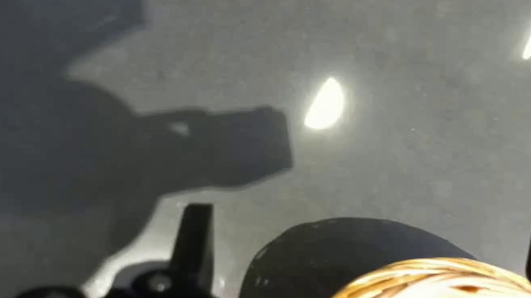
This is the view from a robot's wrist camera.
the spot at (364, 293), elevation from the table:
0.076 m
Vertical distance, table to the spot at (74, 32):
0.000 m
